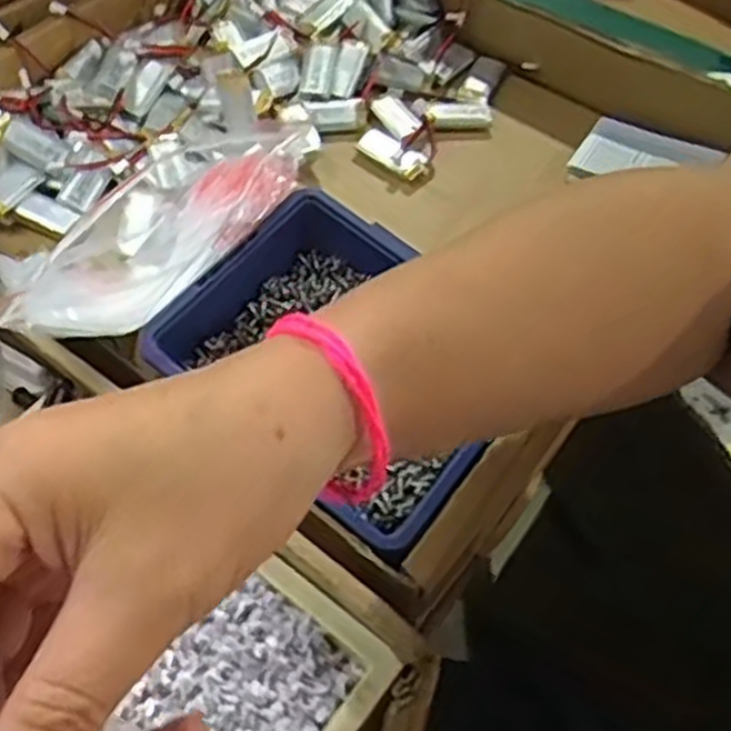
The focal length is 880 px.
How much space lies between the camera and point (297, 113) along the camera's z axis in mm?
520

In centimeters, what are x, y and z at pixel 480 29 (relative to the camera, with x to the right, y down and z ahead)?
(7.3, -21.6, 55.8)

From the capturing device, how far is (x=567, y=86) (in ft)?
1.822

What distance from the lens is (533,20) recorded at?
1.755 feet

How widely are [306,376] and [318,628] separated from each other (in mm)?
174

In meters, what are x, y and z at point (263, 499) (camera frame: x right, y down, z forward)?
(-0.023, 0.029, 0.194)

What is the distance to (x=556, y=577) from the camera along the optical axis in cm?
93.4

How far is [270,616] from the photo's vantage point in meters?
0.349

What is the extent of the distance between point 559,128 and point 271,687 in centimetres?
39.8

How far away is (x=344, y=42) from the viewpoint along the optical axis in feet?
1.788

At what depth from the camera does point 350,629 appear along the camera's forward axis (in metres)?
0.344

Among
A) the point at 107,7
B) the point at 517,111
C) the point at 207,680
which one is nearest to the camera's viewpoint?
the point at 207,680

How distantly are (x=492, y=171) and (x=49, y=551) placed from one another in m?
0.407

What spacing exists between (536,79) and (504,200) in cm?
9.6

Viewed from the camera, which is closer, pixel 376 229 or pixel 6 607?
pixel 6 607

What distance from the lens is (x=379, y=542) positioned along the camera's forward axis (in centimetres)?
34.5

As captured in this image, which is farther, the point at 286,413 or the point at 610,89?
the point at 610,89

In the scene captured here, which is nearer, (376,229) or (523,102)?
(376,229)

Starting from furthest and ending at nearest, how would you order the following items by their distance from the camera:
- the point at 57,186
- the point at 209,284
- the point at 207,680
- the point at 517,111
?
the point at 517,111 → the point at 57,186 → the point at 209,284 → the point at 207,680

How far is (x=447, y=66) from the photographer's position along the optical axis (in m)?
0.557

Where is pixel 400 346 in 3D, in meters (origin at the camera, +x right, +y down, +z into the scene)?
(0.008, -0.005, 0.226)

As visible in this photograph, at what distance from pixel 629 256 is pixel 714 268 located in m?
0.030

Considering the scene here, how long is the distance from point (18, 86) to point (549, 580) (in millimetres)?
706
